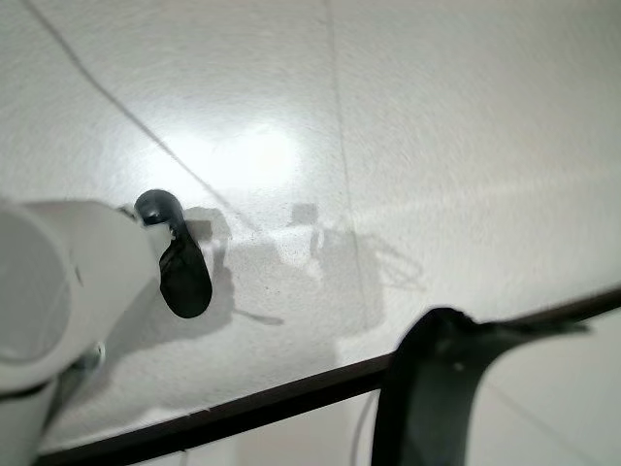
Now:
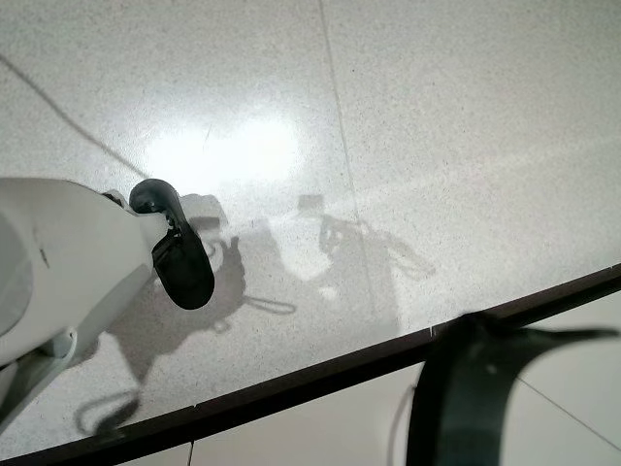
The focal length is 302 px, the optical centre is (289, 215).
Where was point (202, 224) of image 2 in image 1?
[203, 235]
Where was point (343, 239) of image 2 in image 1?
[340, 255]
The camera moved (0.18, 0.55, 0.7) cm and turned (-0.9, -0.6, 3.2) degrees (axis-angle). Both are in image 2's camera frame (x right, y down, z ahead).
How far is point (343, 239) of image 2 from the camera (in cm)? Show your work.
Same point in image 1: (340, 255)
Lens distortion: small
Corrected for the turn = (340, 255) rotated by (0.9, 0.6, -3.2) degrees = (345, 247)
Disparity in y = 247 − 239 = 8 px, too small to triangulate
Depth by eye ≈ 17.0 cm
